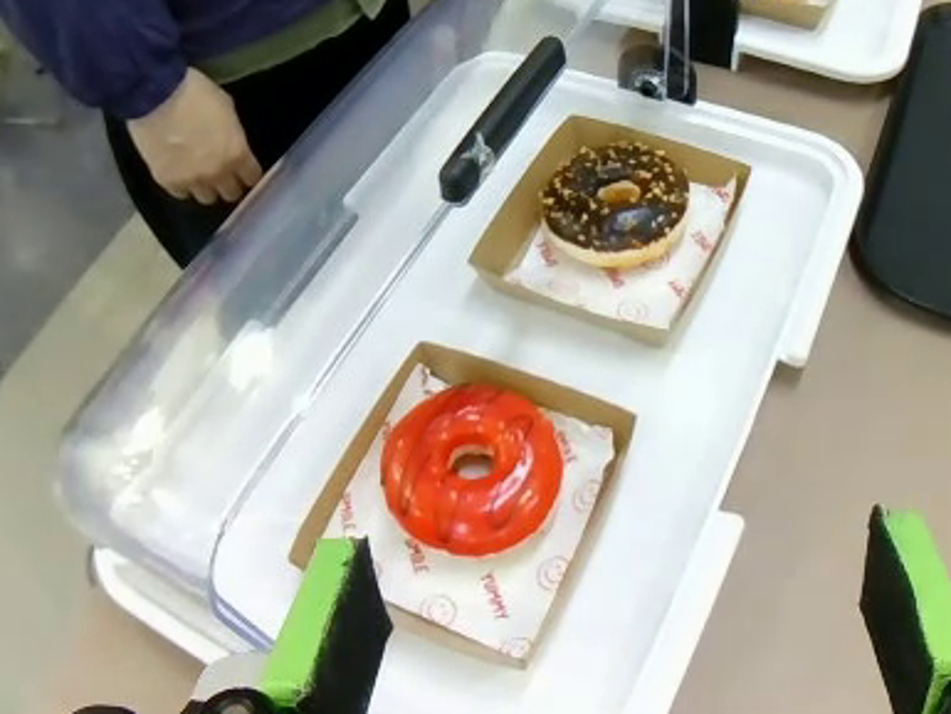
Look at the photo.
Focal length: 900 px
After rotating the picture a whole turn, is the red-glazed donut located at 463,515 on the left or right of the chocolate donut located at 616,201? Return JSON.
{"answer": "left"}

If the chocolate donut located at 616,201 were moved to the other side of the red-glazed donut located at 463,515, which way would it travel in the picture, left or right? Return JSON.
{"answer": "left"}

